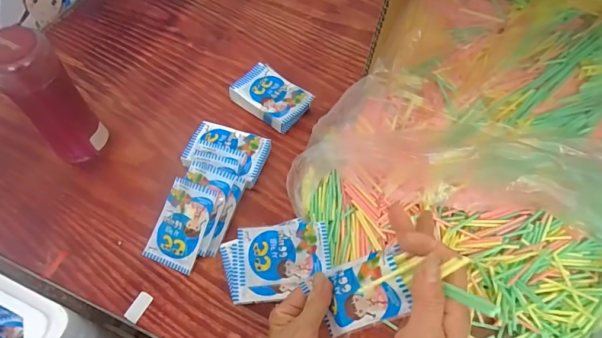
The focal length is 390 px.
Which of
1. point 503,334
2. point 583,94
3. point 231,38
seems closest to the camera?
point 503,334

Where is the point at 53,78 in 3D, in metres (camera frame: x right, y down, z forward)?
(-0.275, -0.100, 0.433)

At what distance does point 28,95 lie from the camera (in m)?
0.436

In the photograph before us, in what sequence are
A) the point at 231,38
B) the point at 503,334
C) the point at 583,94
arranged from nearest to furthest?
the point at 503,334 → the point at 583,94 → the point at 231,38

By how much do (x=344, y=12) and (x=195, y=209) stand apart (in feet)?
1.578

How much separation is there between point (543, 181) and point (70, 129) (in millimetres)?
545

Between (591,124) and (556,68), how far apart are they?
0.085 metres

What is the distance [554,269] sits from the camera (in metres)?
0.436

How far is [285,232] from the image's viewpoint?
1.508 feet

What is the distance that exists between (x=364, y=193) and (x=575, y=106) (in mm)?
283

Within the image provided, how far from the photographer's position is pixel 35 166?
0.538 metres

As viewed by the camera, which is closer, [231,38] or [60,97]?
[60,97]

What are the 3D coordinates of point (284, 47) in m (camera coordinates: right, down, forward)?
(-0.029, -0.209, 0.670)

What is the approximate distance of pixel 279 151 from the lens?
56.5cm

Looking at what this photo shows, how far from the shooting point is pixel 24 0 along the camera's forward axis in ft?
2.144

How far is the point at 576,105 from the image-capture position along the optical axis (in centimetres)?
48.6

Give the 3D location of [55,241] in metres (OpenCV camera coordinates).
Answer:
(-0.302, 0.090, 0.477)

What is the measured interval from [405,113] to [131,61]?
45.4cm

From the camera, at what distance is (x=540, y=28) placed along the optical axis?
518 millimetres

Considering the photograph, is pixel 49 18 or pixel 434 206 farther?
pixel 49 18

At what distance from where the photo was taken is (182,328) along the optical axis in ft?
1.417

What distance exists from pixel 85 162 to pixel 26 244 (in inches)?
4.77

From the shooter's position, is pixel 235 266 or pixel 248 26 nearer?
pixel 235 266
